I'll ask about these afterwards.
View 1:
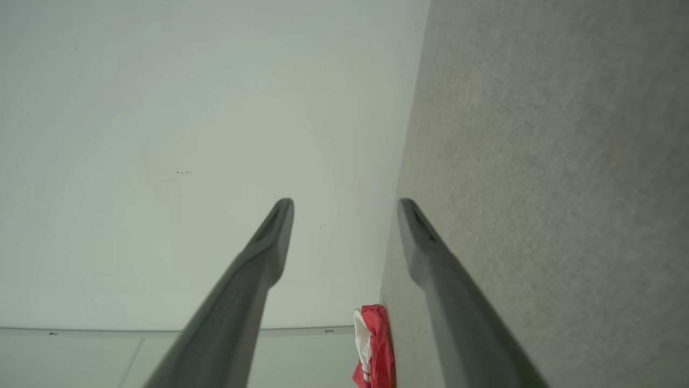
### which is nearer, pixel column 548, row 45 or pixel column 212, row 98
pixel column 548, row 45

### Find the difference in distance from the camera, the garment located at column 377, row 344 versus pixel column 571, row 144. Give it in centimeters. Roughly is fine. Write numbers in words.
thirty-six centimetres

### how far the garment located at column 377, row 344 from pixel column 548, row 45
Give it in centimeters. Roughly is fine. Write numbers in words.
fifty-one centimetres

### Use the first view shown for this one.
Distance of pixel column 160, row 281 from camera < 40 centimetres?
no

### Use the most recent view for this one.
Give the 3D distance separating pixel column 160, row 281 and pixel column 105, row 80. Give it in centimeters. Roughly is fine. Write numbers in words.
seventy centimetres

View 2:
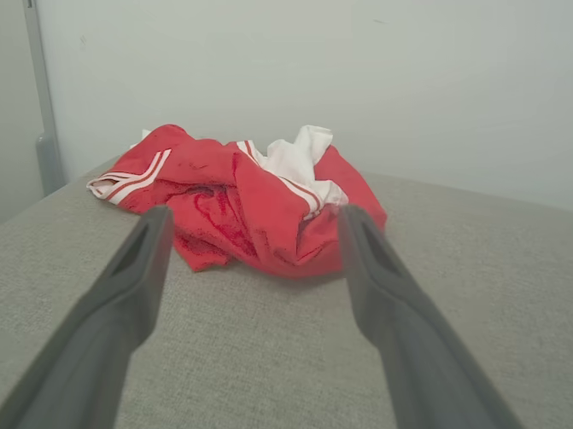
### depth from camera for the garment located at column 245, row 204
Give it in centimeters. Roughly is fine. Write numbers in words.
thirty centimetres

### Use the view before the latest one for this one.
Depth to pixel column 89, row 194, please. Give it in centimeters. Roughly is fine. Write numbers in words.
sixty-nine centimetres

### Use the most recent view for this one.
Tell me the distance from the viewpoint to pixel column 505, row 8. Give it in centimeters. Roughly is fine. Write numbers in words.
fifty-five centimetres

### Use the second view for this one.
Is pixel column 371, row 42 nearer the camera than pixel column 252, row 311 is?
no

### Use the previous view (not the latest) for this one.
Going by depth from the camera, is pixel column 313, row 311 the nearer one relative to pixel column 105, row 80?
no

